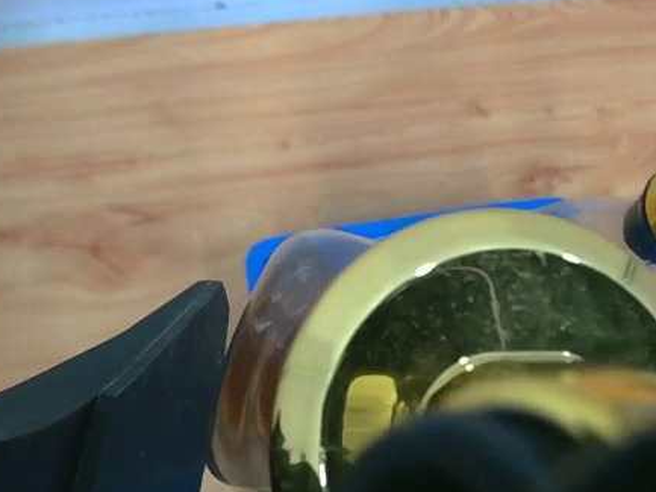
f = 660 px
**Question:** What's the 3D distance point <384, 174> to point <81, 12> (cm)?
**Answer:** Around 24.8 cm

**Question:** What's the 3D distance point <161, 430> to point <126, 397> (cm)?
**Answer:** Around 1.7 cm

**Question:** What's the 3D distance point <190, 277> to point <306, 211> (cm)?
**Answer:** Around 9.0 cm

**Question:** How far is point <306, 211> beyond point <126, 397> as seen from the camera (cm)?
**Answer:** Around 36.3 cm

**Question:** Depth reading at point <81, 12> (cm)?
**Answer:** Around 47.5 cm

**Question:** Please tell me whether point <384, 174> or point <264, 253> is farther from the camera.
**Answer:** Point <384, 174>

